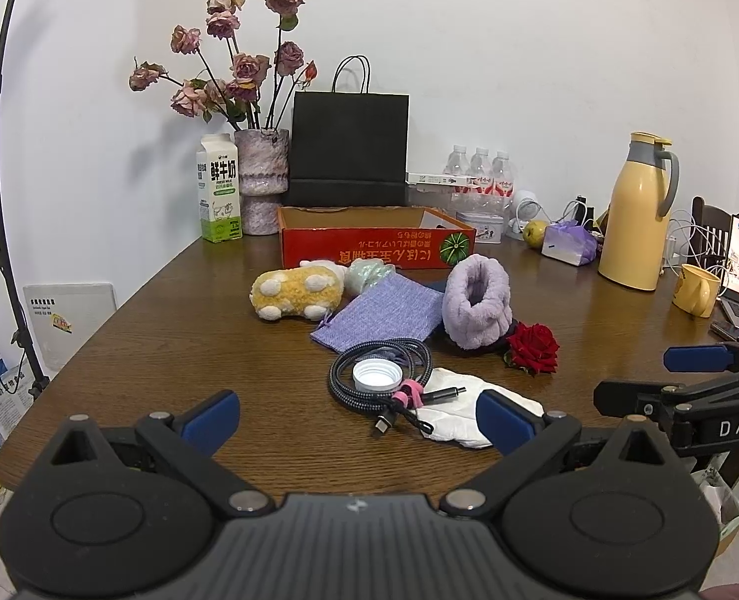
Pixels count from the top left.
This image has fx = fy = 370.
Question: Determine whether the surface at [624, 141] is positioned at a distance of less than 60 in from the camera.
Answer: yep

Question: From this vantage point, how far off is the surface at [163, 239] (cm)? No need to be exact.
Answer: 88 cm

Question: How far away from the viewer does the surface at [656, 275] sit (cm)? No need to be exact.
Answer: 59 cm

